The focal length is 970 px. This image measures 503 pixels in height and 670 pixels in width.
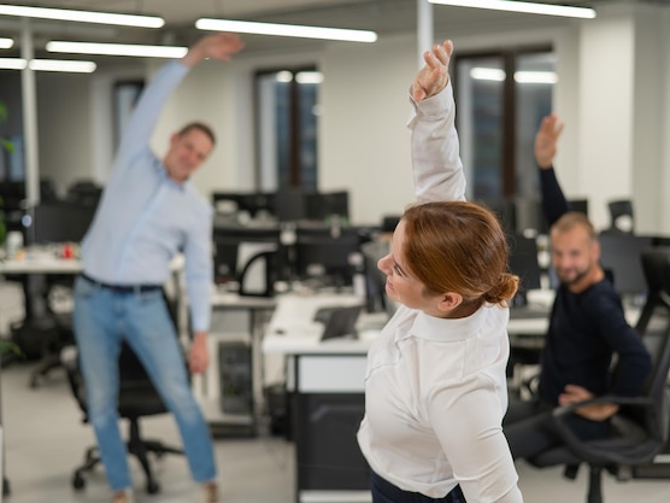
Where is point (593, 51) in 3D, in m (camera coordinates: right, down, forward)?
(2.66, -2.06, 10.01)

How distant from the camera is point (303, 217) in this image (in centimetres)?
1070

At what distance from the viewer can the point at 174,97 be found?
13975 millimetres

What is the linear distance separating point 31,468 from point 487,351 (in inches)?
146

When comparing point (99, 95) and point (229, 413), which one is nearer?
point (229, 413)

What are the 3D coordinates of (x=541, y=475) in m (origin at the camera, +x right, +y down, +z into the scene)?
(1.00, 1.08, 4.71)

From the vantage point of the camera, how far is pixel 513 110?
37.6ft

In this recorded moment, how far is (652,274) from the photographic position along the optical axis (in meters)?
3.70

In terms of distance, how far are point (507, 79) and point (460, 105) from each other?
86cm

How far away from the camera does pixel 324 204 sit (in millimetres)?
10304

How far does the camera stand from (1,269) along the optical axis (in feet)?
22.5

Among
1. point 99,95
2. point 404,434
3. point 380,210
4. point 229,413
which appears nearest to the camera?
point 404,434

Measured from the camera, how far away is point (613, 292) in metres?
3.62

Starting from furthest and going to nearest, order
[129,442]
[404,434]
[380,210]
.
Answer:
[380,210]
[129,442]
[404,434]

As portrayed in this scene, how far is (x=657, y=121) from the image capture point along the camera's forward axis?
404 inches

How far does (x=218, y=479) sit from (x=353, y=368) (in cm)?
113

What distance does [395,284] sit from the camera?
1.78 m

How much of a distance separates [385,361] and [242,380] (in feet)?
12.2

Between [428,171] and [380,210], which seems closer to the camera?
[428,171]

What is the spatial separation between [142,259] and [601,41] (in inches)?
287

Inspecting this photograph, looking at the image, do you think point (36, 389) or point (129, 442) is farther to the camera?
point (36, 389)

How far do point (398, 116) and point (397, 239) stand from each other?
1035cm

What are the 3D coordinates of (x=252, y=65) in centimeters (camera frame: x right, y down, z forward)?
(-117, -263, 1375)
